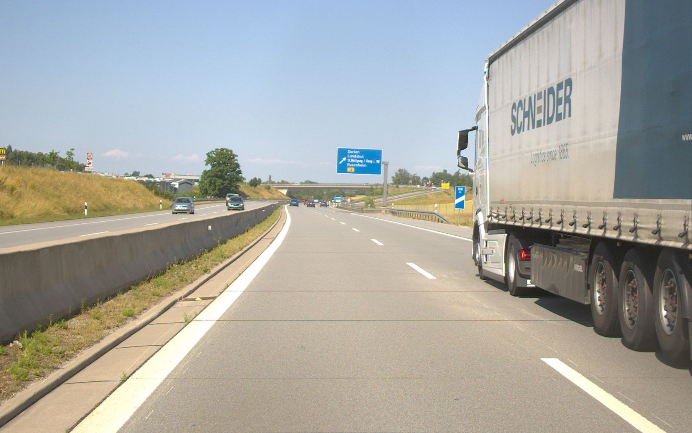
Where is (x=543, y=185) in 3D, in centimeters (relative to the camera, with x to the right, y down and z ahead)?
(281, -37, 1738)

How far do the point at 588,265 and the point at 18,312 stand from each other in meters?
6.56

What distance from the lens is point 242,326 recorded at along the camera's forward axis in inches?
583

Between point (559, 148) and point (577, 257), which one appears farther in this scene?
point (577, 257)

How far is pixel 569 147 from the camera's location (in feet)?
51.0

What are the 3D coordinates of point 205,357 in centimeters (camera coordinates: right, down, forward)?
(-133, 138, 1189)

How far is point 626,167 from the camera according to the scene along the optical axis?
1276 centimetres

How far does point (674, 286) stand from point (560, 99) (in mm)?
5175

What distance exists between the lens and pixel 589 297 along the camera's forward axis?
1452 centimetres

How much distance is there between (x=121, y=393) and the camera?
9.71 m

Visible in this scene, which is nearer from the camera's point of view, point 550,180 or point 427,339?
point 427,339

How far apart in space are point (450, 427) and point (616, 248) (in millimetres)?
6916

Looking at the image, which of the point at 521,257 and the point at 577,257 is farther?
the point at 521,257

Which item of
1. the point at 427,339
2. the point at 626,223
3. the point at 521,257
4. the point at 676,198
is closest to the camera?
the point at 676,198

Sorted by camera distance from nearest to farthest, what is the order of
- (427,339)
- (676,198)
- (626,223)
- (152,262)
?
(676,198), (626,223), (427,339), (152,262)

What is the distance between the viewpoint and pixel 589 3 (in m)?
14.5

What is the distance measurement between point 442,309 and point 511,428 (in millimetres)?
8774

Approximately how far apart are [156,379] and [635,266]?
16.7 feet

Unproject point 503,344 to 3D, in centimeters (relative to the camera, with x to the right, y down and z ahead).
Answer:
(168, 138, 1296)

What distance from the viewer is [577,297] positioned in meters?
15.2

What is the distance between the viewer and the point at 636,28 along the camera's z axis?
12.4 metres

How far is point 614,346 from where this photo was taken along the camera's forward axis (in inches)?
506

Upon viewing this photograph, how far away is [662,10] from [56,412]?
21.4ft
